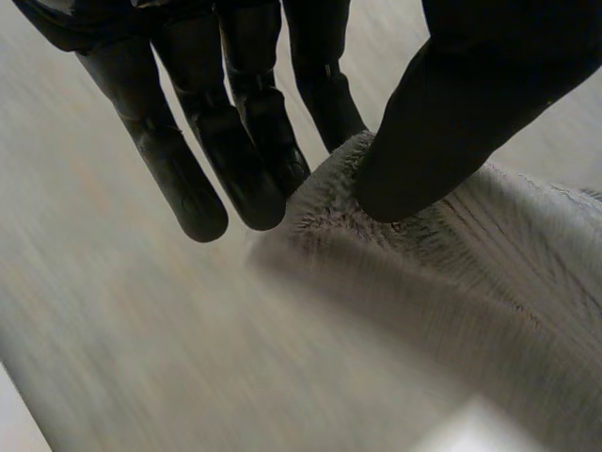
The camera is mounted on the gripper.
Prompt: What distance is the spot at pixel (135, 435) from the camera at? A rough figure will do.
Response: approximately 0.50 m

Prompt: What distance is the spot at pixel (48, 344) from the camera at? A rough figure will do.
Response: approximately 0.52 m

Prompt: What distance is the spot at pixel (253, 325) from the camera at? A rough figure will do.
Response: approximately 0.54 m

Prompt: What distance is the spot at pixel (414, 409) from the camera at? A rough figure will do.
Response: approximately 0.52 m

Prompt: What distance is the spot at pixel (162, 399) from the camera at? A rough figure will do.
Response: approximately 0.51 m

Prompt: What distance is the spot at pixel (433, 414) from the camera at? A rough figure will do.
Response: approximately 0.52 m

